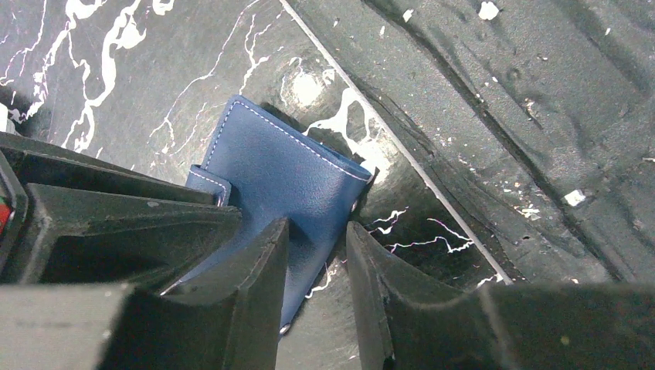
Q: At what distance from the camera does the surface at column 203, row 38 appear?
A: approx. 173 millimeters
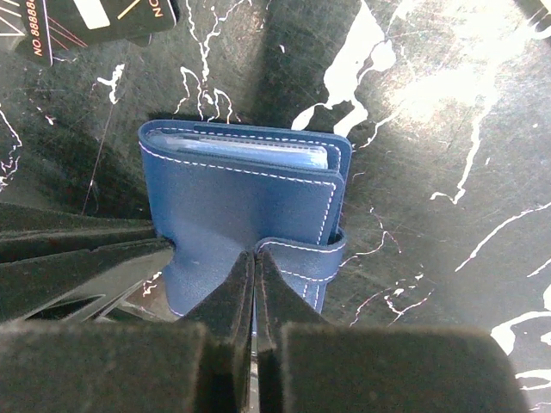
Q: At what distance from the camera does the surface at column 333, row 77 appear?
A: approx. 121 millimeters
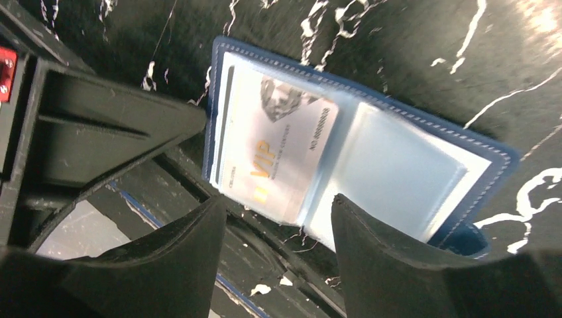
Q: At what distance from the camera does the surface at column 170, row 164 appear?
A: approx. 245 millimeters
